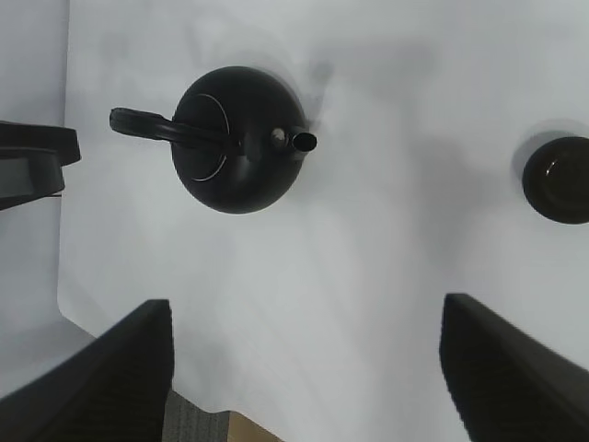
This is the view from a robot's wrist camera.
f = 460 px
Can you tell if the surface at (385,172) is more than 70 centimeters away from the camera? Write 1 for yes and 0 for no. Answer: 0
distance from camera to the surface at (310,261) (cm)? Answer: 42.3 centimeters
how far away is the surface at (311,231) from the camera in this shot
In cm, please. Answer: 42.2 centimeters
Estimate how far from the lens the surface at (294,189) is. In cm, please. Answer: 43.4 centimeters
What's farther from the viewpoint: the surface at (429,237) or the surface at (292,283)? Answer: the surface at (292,283)
